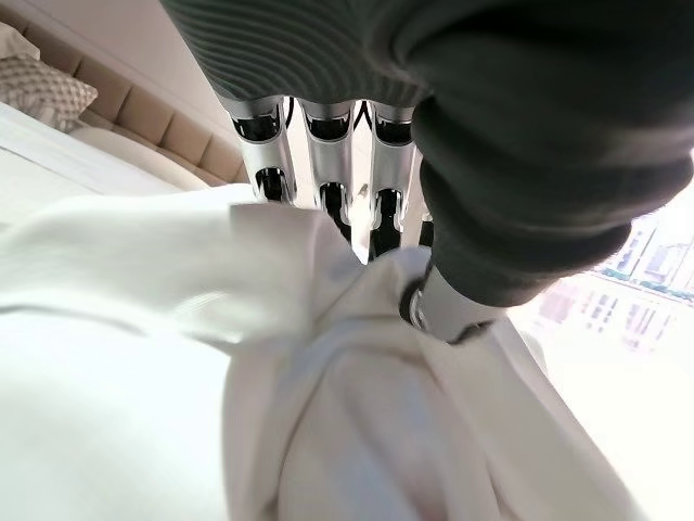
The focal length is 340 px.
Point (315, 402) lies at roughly 10 cm from the camera.
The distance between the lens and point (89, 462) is 10 cm.
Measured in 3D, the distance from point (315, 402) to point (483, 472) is 5 cm.
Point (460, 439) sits 10 cm from the camera.
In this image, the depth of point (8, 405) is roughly 11 cm.
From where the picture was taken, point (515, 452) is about 9 cm away.
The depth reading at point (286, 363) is 11 cm.
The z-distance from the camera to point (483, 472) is 9 cm.
